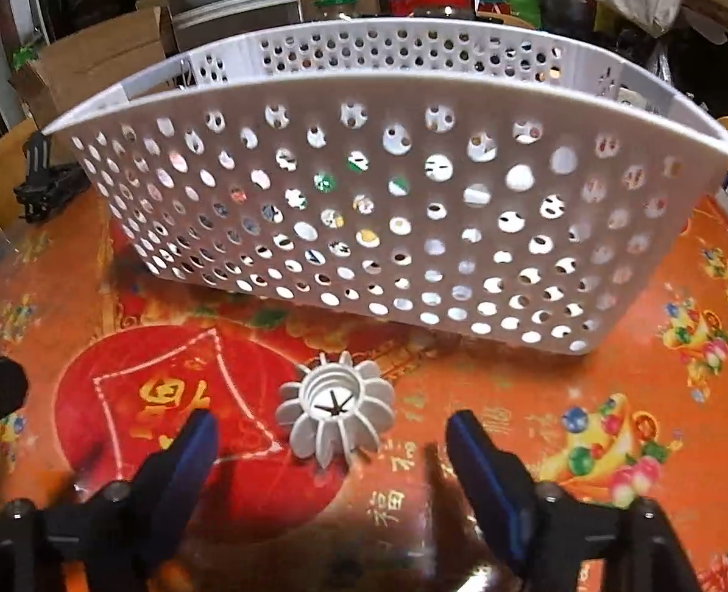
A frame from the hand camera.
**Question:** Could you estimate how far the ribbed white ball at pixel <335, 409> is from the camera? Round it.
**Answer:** 5 inches

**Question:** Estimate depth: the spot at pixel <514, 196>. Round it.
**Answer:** 4 inches

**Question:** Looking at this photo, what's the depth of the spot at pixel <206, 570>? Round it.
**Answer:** 4 inches

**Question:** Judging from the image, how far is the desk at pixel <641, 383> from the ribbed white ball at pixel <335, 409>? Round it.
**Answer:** 6 inches

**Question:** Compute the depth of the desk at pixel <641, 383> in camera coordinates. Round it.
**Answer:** 6 inches

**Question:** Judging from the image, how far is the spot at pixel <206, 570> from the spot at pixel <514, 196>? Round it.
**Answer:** 7 inches

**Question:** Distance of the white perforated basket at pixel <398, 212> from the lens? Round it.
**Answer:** 5 inches

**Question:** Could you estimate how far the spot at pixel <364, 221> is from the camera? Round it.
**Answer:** 5 inches

